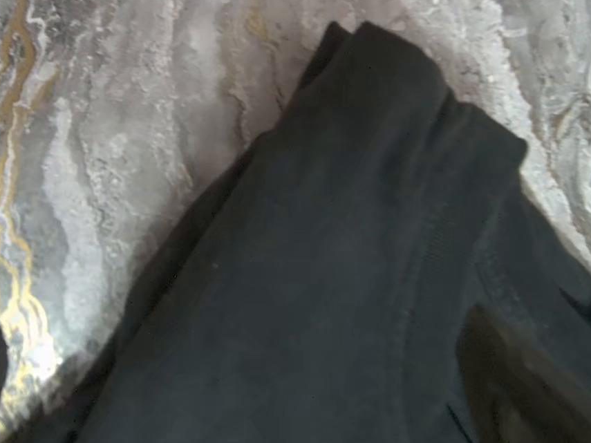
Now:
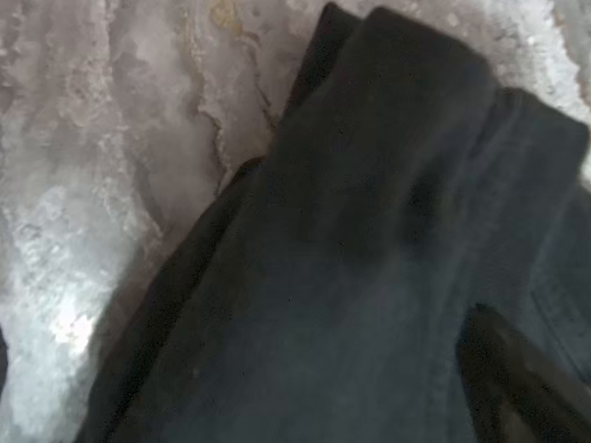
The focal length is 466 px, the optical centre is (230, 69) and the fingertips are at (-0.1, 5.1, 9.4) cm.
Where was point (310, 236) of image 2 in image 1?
[306, 180]
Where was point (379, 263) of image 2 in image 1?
[356, 214]
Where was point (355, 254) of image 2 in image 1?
[339, 202]
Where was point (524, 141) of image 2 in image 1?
[471, 140]
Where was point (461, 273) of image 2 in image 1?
[419, 239]
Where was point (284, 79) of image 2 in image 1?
[294, 79]
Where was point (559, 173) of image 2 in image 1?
[498, 170]
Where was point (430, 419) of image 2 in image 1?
[389, 360]
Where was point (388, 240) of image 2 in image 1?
[364, 196]
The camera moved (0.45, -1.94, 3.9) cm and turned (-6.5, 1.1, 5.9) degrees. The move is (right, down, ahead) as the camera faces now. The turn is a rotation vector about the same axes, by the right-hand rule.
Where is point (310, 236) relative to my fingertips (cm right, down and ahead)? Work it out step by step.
In image 1: (306, 180)
Lens distortion: small
With the camera's turn undone = (306, 180) rotated by (6.5, -1.1, -5.9) degrees = (304, 118)
Disparity in y = 118 - 236 = -118 px
Pixels from centre = 118 - 69 = 49 px
Depth = (focal length * move down - pixels from centre * move ahead) / disparity = (466 * (-1.94) - 49 * 3.9) / (-118) = (-904.04 - 191.1) / (-118) = -1095.14 / (-118) = 9.3 cm
Right of the camera ≈ 1.6 cm
Down from the camera ≈ 3.1 cm
From the fingertips = (right, down, depth) - fingertips = (1.6, 3.1, 9.3) - (-0.1, 5.1, 9.4) = (1.7, -2.0, -0.1) cm
Between the fingers? no
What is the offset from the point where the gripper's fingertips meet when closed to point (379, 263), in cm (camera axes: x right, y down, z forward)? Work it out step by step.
In image 1: (356, 214)
Lens distortion: small
With the camera's turn undone = (356, 214) rotated by (6.5, -1.1, -5.9) degrees = (354, 145)
Disparity in y = 145 - 263 = -118 px
Pixels from centre = 145 - 69 = 76 px
Depth = (focal length * move down - pixels from centre * move ahead) / disparity = (466 * (-1.94) - 76 * 3.9) / (-118) = (-904.04 - 296.4) / (-118) = -1200.44 / (-118) = 10.2 cm
Right of the camera ≈ 3.3 cm
Down from the camera ≈ 4.0 cm
From the fingertips = (right, down, depth) - fingertips = (3.3, 4.0, 10.2) - (-0.1, 5.1, 9.4) = (3.4, -1.1, 0.8) cm
Between the fingers? maybe
